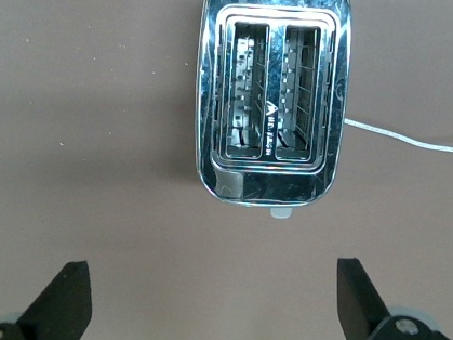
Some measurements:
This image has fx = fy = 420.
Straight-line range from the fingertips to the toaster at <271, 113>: twenty-eight centimetres.
